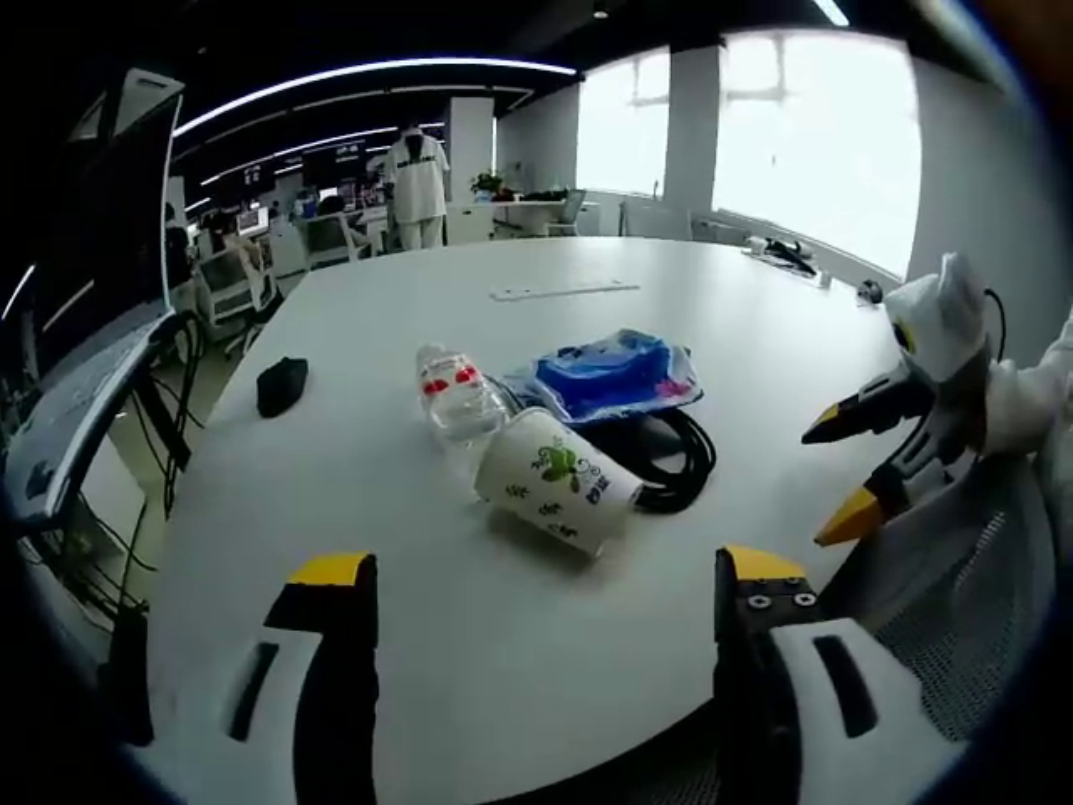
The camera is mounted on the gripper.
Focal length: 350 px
How wide does the hand have to open to take the paper cup at <542, 473>? Reply in plain English. The span of the paper cup at <542, 473> from edge to edge is 5.6 cm.
Estimate the true distance between the paper cup at <542, 473> and the black mouse at <280, 384>. Reply in plain English. The real-world distance between the paper cup at <542, 473> and the black mouse at <280, 384> is approximately 31.9 cm.
quick check: the paper cup at <542, 473> or the blue packet closer to cam? Reply in plain English. Looking at the paper cup at <542, 473> and the blue packet, the camera sits closer to the paper cup.
The black mouse at <280, 384> — depth? Reply in plain English. The black mouse at <280, 384> lies at roughly 30.8 cm from the camera.
Roughly how long would you say the paper cup at <542, 473> is? Reply in plain English. Based on the photo, the length of the paper cup at <542, 473> is estimated at 8.5 cm.
